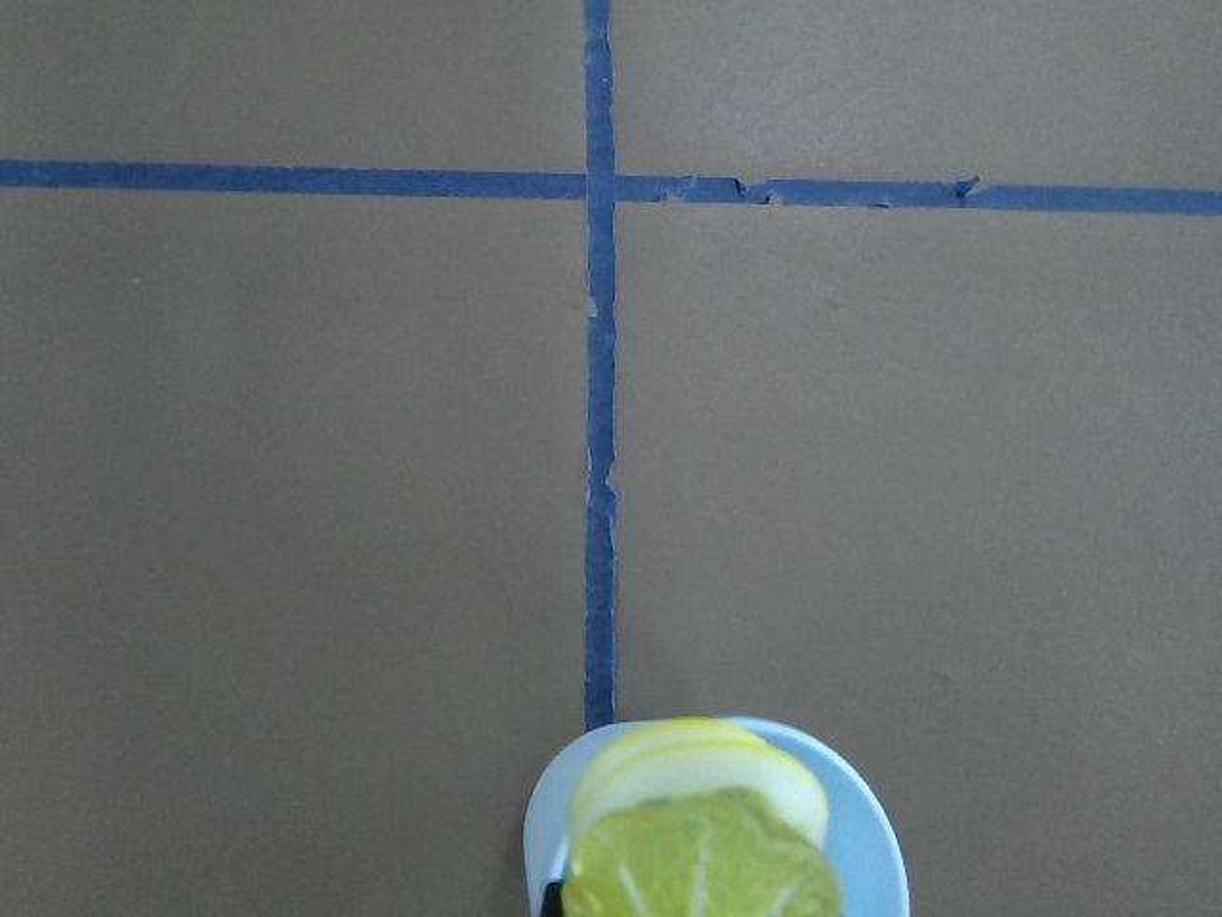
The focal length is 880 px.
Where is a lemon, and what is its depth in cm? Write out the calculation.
Location: (711, 854)
Opposite edges: (573, 853), (820, 853)
Size in the image = 820 - 573 = 247 px
Physical size: about 5.3 cm
Distance from the camera = focal length * physical size / size in the image = 880 * 5.3 / 247 = 18.9 cm
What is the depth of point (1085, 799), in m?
0.268
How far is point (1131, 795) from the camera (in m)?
0.269
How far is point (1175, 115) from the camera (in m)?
0.325
